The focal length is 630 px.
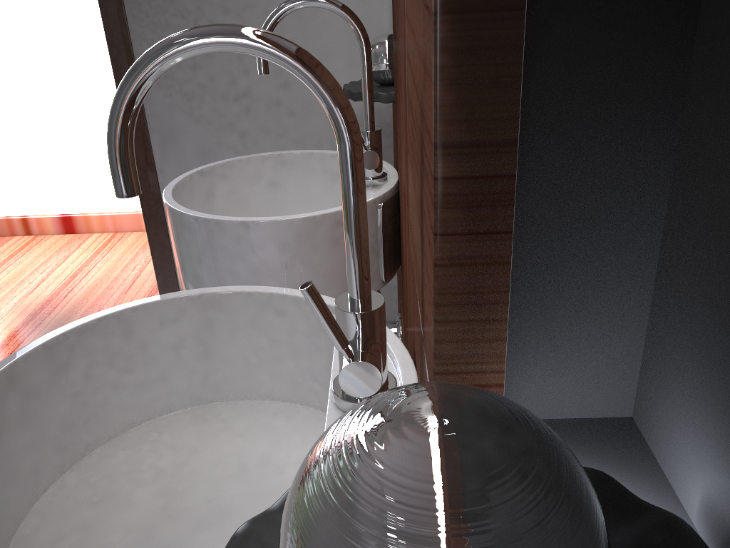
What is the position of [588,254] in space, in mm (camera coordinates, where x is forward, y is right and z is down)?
(326, 115, -10)

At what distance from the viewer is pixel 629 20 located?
278mm

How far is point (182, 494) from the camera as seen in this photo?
66 centimetres

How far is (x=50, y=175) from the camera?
3.27 m

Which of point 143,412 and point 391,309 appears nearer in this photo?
point 143,412

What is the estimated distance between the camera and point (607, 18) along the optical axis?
0.91 feet

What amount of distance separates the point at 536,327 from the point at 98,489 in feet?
1.76

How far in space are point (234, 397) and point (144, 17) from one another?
105 centimetres

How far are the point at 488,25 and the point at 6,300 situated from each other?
9.54ft

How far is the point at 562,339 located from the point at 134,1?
4.67ft

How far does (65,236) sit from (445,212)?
346 centimetres

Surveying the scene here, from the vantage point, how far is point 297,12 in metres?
1.44

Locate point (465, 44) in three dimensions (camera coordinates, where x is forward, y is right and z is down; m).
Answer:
(0.28, 0.04, -0.10)

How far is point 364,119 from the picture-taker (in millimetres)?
1075

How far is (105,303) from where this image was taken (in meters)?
2.63

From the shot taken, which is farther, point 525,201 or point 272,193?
point 272,193

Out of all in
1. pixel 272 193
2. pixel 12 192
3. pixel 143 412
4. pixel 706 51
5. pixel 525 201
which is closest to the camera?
pixel 706 51

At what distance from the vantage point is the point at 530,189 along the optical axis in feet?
1.02

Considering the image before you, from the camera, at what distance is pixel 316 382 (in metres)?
0.76

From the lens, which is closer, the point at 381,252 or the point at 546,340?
the point at 546,340

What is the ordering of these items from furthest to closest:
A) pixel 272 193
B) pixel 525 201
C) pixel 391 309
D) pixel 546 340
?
pixel 391 309
pixel 272 193
pixel 546 340
pixel 525 201

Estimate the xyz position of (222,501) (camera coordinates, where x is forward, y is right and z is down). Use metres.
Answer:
(0.65, -0.15, 0.23)

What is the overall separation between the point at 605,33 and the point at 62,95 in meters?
3.32
